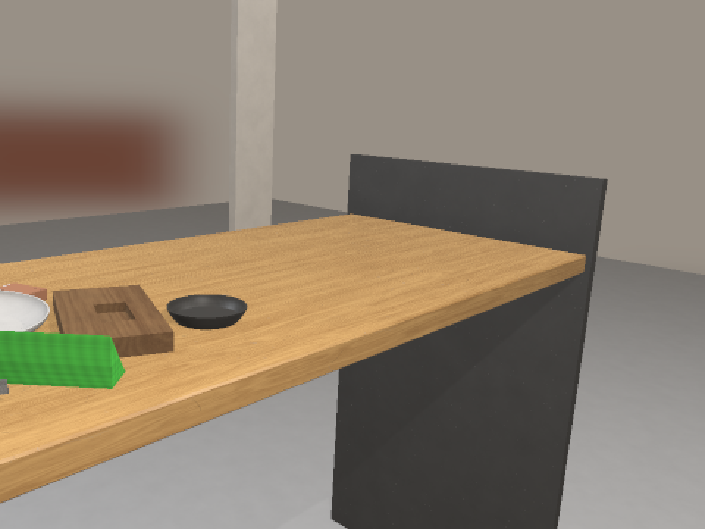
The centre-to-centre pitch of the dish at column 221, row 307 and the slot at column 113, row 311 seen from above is 10 cm.
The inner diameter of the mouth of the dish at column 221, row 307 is 8 cm.
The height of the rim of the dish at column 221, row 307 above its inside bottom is 1 cm.
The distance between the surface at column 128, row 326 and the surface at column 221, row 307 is 14 cm.
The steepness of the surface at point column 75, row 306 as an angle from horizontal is 0 degrees.
